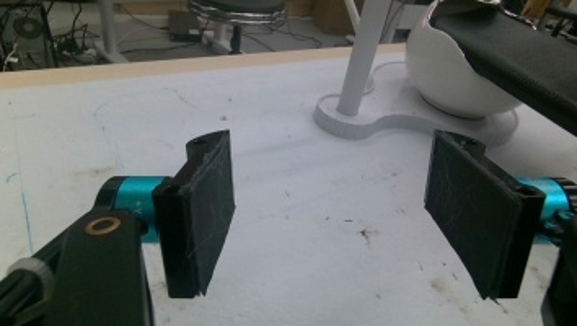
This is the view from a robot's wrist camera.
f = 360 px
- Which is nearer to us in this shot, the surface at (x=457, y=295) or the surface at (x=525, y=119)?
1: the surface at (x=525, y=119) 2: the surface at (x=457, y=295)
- 2: the surface at (x=457, y=295)
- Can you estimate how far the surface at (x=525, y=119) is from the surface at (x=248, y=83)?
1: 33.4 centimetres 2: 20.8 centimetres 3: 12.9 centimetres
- 1: 33.4 centimetres
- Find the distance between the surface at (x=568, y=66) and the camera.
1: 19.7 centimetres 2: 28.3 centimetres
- 2: 28.3 centimetres
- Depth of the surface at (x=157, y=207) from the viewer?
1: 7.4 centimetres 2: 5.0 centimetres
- 1: 7.4 centimetres
